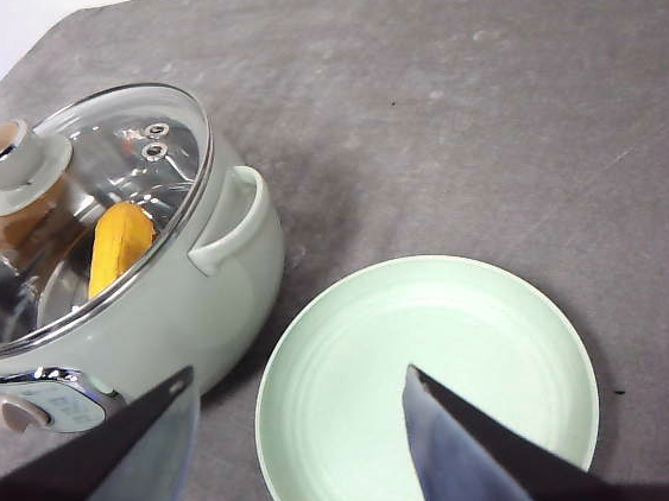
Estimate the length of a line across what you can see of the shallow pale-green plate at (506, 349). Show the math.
Physical span ≈ 19.8 cm
Edges: (272, 496), (561, 312)
Span in pixels = sqrt((561 - 272)^2 + (496 - 312)^2) = 343 px
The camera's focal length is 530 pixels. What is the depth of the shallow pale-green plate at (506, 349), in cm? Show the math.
Distance from the camera = focal length * physical span / span in pixels = 530 * 19.8 / 343 = 30.6 cm
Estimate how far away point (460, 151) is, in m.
0.444
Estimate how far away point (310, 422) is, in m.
0.353
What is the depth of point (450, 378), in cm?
33.5
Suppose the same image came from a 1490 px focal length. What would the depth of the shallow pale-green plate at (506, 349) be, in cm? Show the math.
Distance from the camera = focal length * physical span / span in pixels = 1490 * 19.8 / 343 = 86.0 cm
